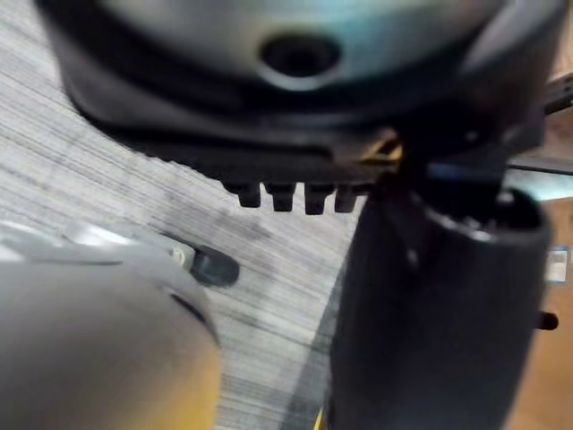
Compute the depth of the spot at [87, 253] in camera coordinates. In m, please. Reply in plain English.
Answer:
The spot at [87, 253] sits 0.14 meters from the camera.
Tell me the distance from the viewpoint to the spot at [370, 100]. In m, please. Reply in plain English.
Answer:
In camera coordinates, the spot at [370, 100] has a depth of 0.05 meters.
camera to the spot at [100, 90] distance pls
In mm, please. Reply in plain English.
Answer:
The camera is separated from the spot at [100, 90] by 47 millimeters.
